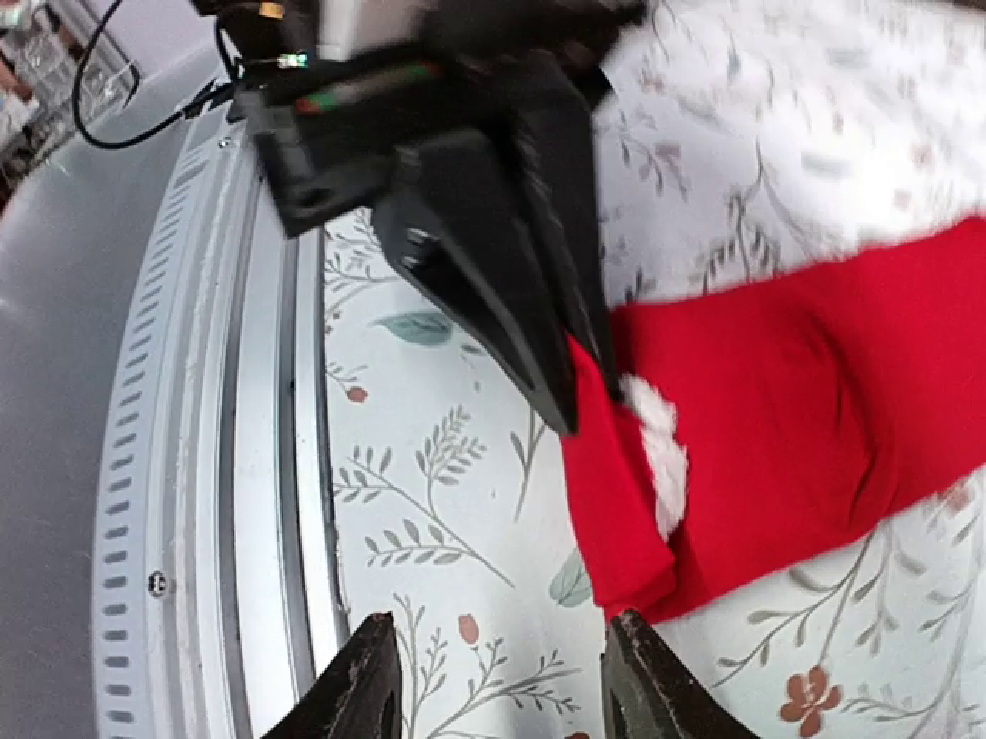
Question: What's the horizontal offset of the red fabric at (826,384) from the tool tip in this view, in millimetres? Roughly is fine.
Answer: right: 92 millimeters

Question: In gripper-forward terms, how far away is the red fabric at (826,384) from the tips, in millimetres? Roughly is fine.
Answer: 51 millimeters

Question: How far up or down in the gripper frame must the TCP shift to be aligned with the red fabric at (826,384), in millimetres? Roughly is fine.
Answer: up: 28 millimeters

